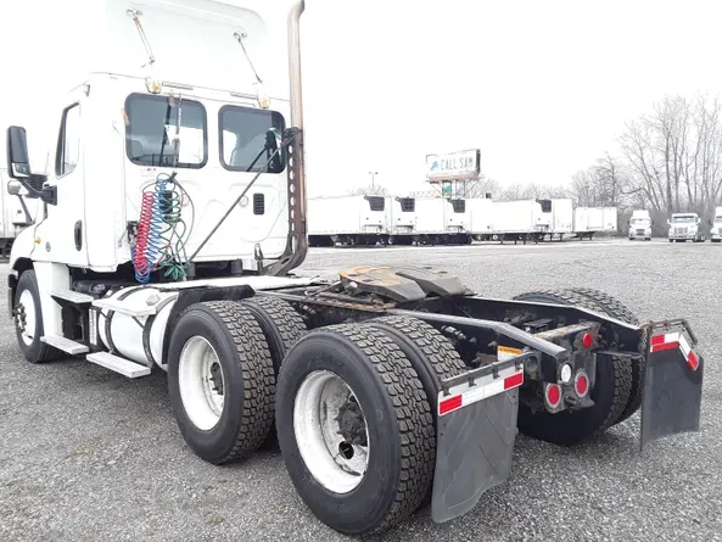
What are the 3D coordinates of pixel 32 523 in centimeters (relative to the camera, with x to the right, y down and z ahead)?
(-171, 131, 312)

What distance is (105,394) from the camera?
18.1 feet

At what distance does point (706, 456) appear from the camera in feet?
12.6

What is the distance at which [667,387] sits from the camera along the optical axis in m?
3.35

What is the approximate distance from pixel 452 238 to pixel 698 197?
40.7 m

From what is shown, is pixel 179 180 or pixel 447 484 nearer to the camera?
pixel 447 484

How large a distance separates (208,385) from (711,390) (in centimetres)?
426

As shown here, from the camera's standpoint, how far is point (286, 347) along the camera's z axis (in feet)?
12.7

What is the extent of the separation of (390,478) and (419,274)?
1.87 meters

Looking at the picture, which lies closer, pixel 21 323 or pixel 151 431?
pixel 151 431

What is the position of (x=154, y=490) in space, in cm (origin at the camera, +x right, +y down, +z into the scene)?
(-121, 128, 350)

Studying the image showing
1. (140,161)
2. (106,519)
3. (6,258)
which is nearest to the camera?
(106,519)

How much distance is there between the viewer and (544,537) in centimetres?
288

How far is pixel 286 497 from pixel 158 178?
10.9ft

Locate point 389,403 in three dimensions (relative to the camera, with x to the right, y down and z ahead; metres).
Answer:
(0.12, 0.59, 2.67)

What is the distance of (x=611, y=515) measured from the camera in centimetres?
309

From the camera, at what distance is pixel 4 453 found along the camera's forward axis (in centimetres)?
409

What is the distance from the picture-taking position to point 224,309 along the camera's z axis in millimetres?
4018

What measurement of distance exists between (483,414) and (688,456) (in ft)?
6.44

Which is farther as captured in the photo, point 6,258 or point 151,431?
point 6,258

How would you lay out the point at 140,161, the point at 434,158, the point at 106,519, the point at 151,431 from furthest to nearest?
the point at 434,158 > the point at 140,161 > the point at 151,431 > the point at 106,519

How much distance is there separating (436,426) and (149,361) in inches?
116

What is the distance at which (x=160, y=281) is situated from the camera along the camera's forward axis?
5746 millimetres
